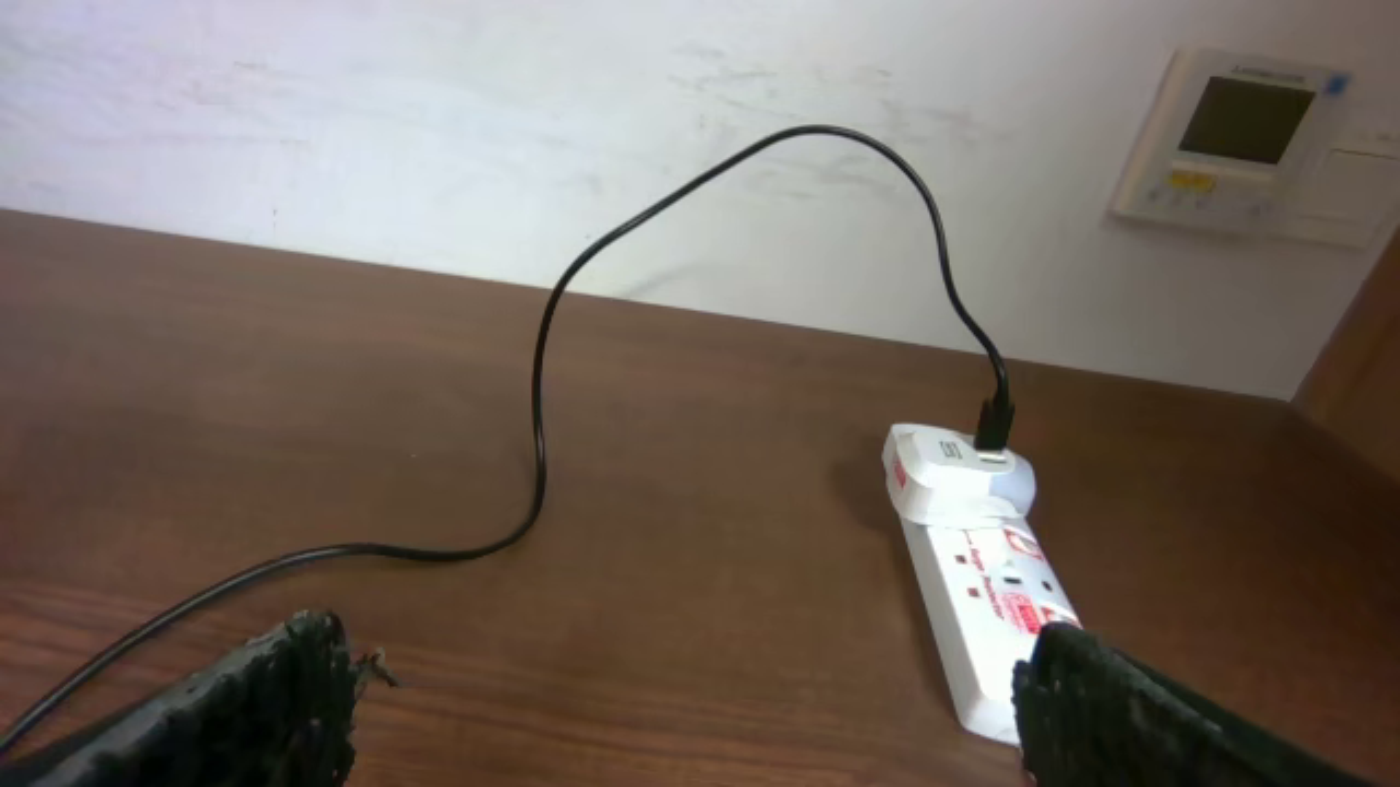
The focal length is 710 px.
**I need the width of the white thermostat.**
13.9 centimeters.

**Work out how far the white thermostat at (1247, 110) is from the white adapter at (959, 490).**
40.9 centimeters.

